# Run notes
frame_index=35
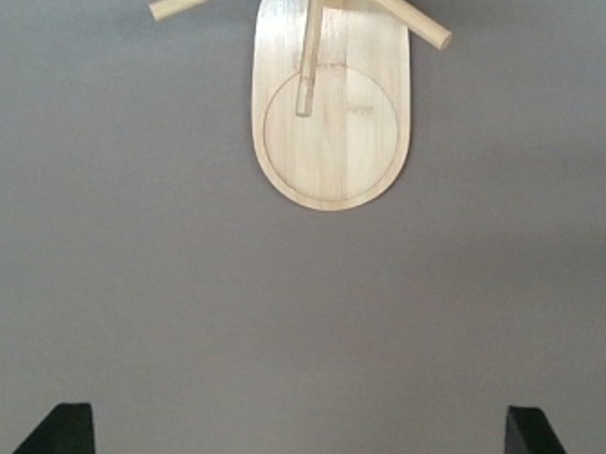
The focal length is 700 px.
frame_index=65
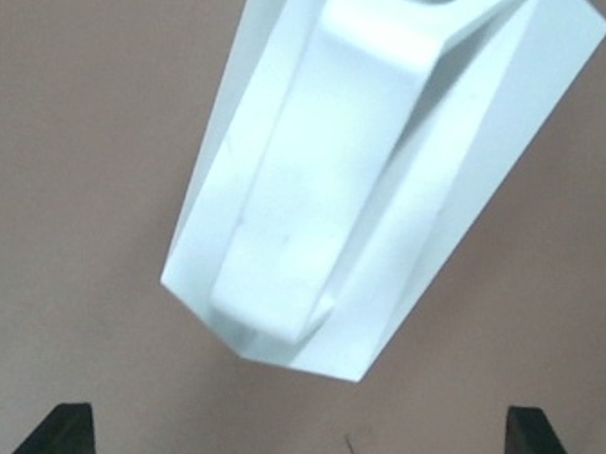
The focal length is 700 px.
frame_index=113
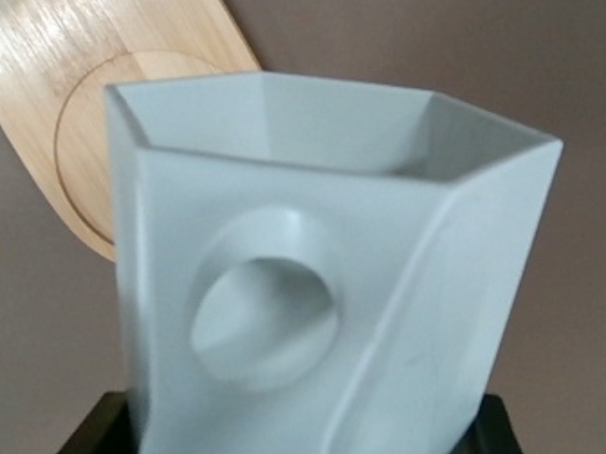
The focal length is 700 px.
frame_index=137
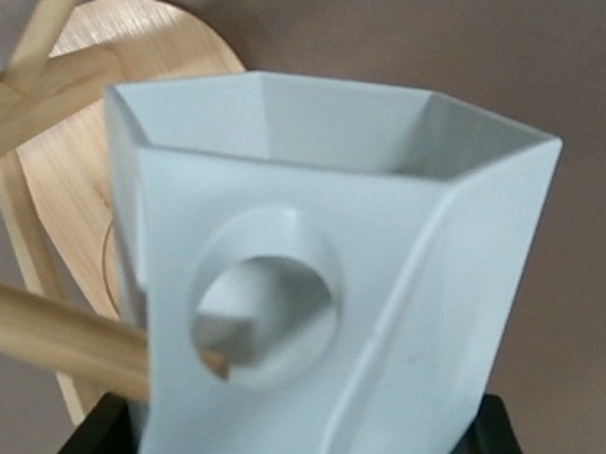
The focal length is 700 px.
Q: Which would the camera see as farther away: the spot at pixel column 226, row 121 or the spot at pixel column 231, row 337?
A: The spot at pixel column 226, row 121.
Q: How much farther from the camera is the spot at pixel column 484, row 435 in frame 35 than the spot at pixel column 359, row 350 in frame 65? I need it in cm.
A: 43.1 centimeters.
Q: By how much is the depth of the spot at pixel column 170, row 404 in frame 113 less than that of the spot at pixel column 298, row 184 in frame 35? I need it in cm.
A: 51.0 centimeters.
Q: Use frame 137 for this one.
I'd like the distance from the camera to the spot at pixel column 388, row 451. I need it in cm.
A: Approx. 11.7 centimeters.
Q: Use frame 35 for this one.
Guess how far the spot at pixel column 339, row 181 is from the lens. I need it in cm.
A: Approx. 61.7 centimeters.
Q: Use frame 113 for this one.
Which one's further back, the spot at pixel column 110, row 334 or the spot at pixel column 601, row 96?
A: The spot at pixel column 110, row 334.
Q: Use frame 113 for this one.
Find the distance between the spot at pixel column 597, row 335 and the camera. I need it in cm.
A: Approx. 43.1 centimeters.
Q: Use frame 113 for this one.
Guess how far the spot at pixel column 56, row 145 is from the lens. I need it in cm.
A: Approx. 38.1 centimeters.
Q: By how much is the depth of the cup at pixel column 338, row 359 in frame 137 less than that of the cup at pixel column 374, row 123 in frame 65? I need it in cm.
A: 8.7 centimeters.
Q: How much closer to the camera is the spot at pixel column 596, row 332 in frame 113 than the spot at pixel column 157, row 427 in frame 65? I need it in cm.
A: 17.0 centimeters.
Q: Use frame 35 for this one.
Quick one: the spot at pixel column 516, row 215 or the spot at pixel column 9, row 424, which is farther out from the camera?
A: The spot at pixel column 9, row 424.
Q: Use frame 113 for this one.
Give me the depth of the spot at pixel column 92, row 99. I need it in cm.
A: Approx. 37.0 centimeters.
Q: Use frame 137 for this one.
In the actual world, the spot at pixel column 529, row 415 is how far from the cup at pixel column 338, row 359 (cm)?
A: Approx. 37.1 centimeters.
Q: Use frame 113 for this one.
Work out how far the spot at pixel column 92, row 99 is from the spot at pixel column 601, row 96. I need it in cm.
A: Approx. 27.5 centimeters.
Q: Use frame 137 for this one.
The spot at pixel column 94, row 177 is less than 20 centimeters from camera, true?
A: Nope.
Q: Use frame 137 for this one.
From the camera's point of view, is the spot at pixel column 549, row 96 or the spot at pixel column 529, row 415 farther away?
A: The spot at pixel column 529, row 415.
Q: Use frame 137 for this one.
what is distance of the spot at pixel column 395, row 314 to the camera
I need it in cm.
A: Approx. 10.2 centimeters.
